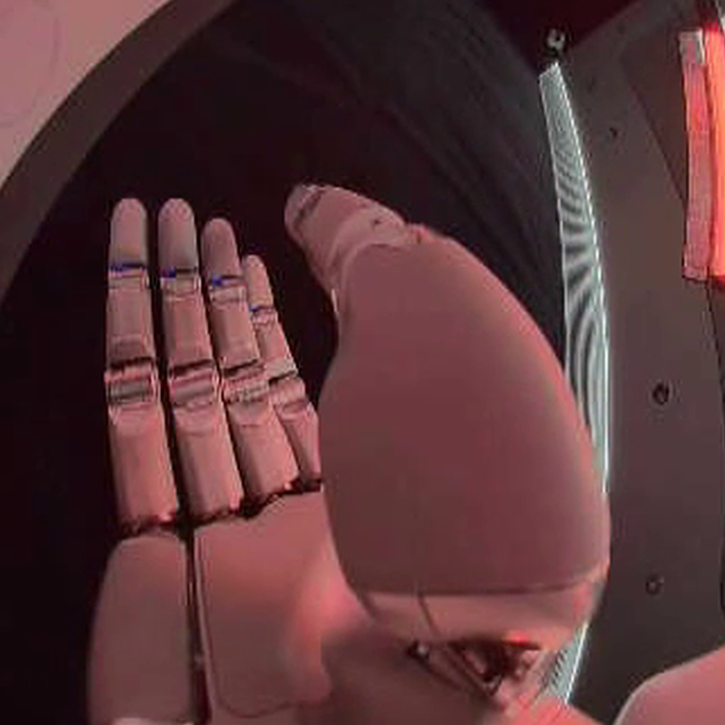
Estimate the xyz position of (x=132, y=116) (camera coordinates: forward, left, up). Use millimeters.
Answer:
(208, 232, 191)

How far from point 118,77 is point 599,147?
9.048ft

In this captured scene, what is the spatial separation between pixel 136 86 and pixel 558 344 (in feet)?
6.691

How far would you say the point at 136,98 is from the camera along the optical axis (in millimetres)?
209

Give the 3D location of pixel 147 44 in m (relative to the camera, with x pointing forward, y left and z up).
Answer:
(0.172, 0.200, 0.230)

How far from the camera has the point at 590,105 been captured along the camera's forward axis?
1.756 m

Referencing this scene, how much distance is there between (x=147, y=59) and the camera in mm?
188

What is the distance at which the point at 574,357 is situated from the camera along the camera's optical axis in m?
1.623

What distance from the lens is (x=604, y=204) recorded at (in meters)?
1.606

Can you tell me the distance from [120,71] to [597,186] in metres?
2.561

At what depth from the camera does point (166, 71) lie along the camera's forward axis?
0.749 ft

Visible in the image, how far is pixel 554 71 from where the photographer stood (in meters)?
2.140

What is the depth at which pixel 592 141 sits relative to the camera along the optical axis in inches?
68.09

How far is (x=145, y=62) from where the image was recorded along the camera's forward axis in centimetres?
18.7

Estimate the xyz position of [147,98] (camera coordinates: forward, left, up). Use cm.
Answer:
(21.8, 22.6, 21.5)

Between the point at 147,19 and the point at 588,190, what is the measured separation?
2541mm
